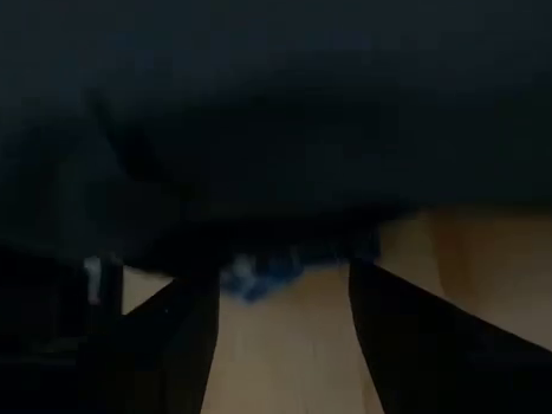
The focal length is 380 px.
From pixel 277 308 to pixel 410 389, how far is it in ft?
0.493

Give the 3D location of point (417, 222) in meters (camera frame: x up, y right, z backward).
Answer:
(-0.009, 0.076, -0.213)

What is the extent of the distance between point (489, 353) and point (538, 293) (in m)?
0.155

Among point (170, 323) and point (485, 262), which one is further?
point (485, 262)

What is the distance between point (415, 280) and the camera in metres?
0.202

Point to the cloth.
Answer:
(283, 134)

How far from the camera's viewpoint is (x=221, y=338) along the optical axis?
0.223 m

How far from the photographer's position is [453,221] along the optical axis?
207 mm

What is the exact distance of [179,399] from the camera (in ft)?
0.215

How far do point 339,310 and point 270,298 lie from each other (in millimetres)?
41

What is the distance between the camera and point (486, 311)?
7.40 inches

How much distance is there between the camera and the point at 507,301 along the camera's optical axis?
7.36 inches

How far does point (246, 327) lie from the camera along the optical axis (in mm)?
222

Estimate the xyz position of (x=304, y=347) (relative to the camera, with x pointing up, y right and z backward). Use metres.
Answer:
(-0.076, 0.015, -0.208)

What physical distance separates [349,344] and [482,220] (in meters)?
0.094

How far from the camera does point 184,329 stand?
0.067 m
